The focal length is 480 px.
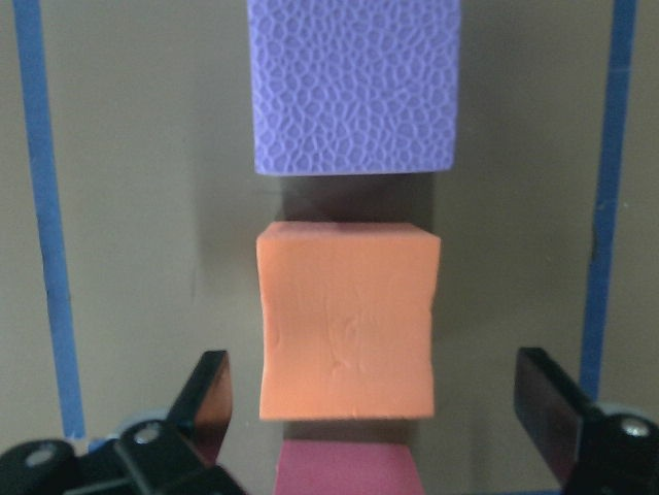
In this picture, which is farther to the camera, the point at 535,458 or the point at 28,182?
the point at 535,458

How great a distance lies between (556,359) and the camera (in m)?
0.21

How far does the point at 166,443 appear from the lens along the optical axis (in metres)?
0.09

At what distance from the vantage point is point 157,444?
0.09m

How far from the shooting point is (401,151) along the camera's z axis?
0.14 meters

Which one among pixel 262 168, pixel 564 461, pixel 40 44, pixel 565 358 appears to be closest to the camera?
pixel 564 461

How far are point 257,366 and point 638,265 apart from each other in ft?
0.56

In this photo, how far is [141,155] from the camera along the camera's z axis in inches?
7.60

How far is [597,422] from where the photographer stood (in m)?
0.10

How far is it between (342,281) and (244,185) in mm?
70

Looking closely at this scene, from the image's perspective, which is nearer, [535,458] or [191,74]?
[191,74]

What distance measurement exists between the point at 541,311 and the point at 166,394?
165 millimetres

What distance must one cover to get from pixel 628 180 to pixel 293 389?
162mm

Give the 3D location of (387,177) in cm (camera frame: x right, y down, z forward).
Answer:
(2.3, -2.9, 19.6)

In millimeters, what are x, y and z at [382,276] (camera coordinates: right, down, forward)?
(16, 9, 150)

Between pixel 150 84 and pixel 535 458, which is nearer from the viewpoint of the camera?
pixel 150 84

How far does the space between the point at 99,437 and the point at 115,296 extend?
2.47 inches

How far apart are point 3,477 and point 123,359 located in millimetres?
119

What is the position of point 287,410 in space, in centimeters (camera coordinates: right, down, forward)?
(-1.4, 5.2, 15.4)

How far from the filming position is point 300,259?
0.487ft

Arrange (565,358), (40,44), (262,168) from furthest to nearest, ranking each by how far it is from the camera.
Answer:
(565,358) → (40,44) → (262,168)

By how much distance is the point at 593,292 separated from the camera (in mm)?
205

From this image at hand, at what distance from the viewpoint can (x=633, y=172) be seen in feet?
0.65
